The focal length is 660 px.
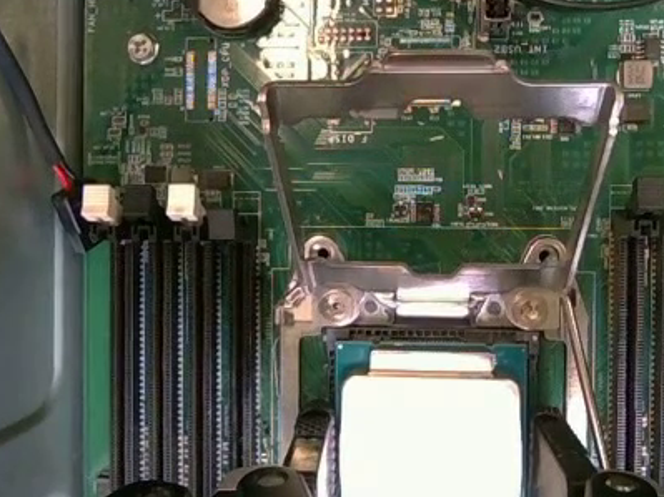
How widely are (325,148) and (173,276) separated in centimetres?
5.0

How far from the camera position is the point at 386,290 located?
0.159 m

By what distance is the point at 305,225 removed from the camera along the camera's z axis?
168 millimetres

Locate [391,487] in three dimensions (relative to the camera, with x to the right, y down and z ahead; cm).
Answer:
(1.4, 5.6, 15.4)

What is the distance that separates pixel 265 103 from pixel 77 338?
96mm

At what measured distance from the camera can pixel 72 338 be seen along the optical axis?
17.3cm

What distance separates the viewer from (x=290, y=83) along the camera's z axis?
0.364 ft

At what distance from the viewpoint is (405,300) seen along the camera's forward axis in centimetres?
15.9

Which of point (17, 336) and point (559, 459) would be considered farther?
point (17, 336)

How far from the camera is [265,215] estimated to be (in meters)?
0.169

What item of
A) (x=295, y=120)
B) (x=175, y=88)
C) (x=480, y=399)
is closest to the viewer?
(x=295, y=120)

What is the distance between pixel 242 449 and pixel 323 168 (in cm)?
7.5

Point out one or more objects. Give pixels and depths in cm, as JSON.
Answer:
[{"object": "green motherboard", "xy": [343, 20], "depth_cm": 16.4}, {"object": "cpu", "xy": [431, 462], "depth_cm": 15.3}]

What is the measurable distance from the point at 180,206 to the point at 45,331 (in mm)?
49

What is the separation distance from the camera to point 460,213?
6.38 inches

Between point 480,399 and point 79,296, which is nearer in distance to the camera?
point 480,399

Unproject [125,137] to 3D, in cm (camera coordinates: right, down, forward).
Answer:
(-5.4, -2.9, 17.4)

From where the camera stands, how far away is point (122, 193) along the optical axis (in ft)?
0.517
